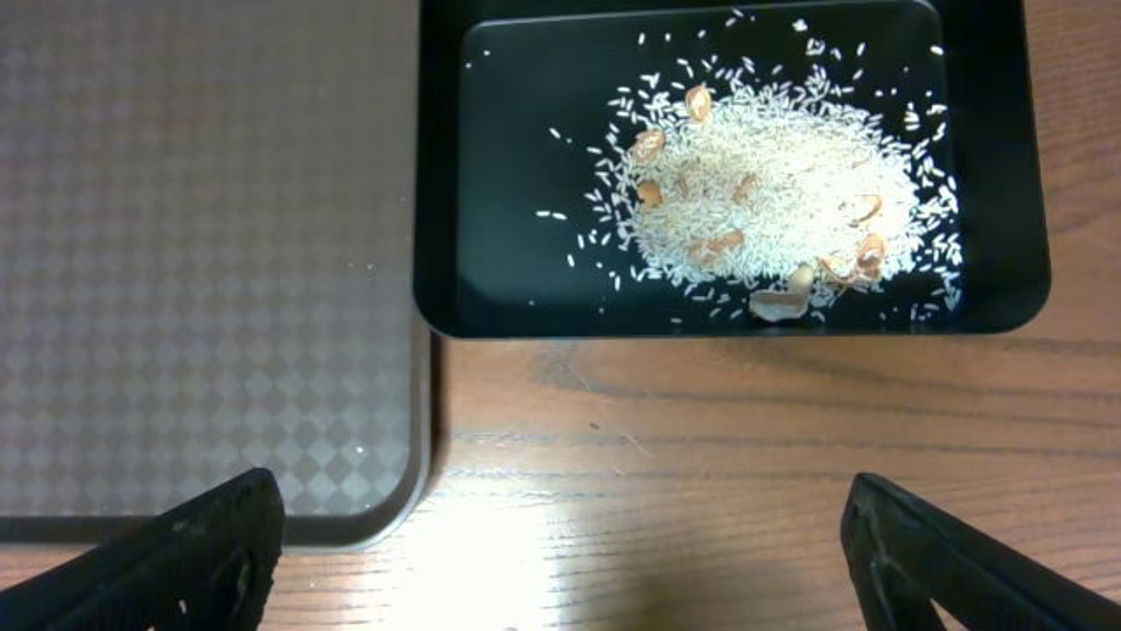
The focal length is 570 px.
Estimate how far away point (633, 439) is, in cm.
28.2
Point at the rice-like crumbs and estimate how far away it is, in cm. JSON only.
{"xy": [769, 176], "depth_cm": 28.0}
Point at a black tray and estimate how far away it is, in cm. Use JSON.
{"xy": [508, 263], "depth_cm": 29.4}
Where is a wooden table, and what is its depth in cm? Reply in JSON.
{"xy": [703, 437], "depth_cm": 27.9}
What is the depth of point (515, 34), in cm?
30.6
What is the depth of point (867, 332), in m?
0.25
